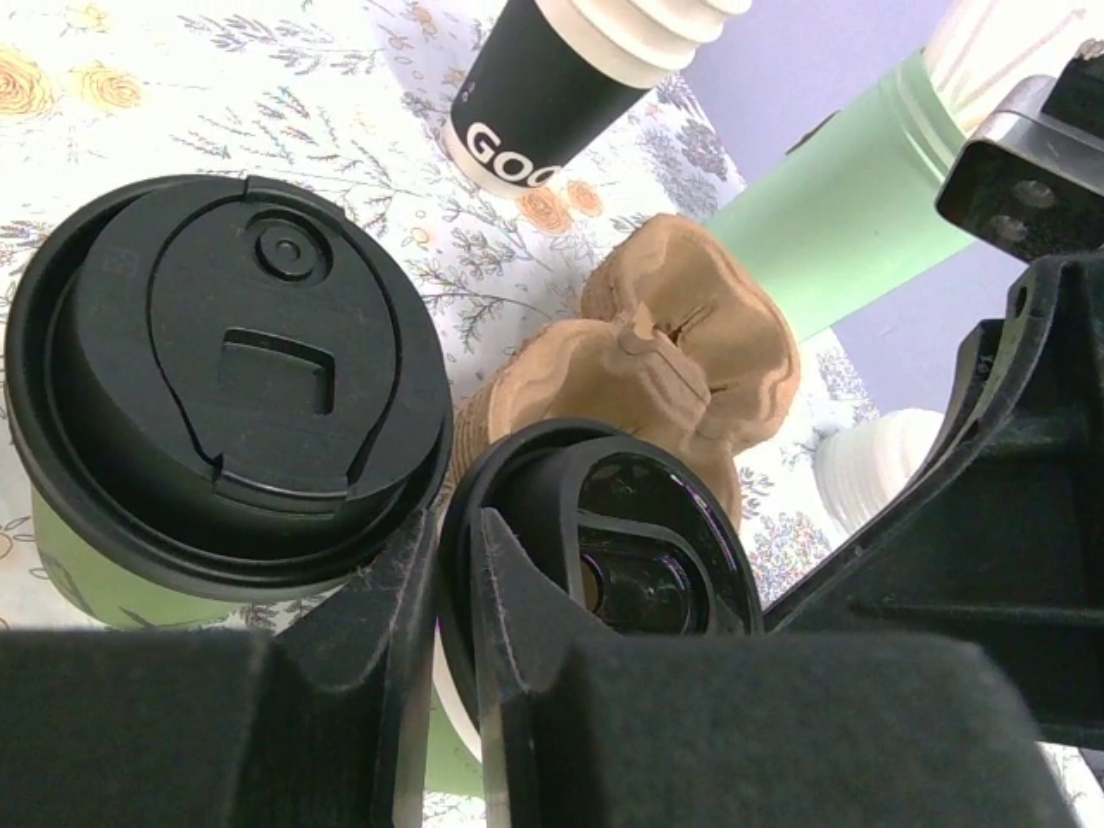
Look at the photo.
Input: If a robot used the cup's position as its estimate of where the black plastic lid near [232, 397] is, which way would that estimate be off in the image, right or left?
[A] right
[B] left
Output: A
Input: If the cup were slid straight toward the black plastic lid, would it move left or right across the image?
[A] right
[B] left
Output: B
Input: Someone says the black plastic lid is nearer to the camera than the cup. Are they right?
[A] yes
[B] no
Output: A
